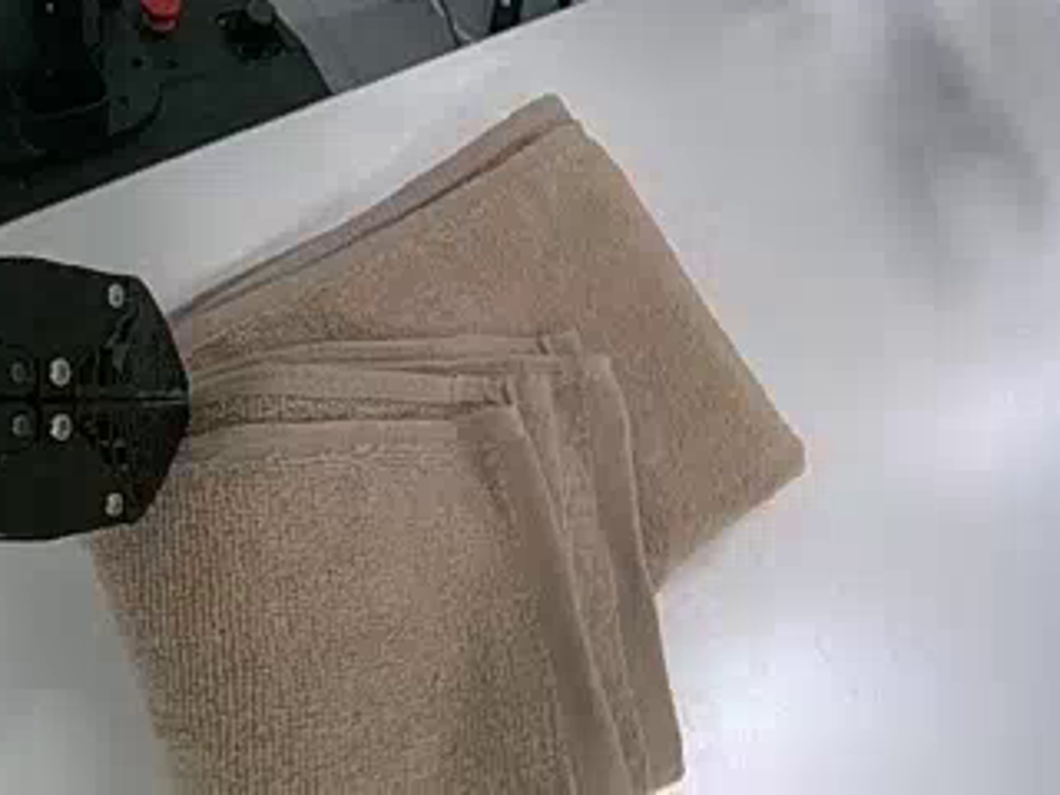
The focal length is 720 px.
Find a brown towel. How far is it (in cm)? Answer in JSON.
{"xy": [336, 578], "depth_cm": 22.5}
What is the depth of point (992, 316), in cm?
43.2
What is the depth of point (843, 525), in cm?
33.8
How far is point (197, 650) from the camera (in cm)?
20.8
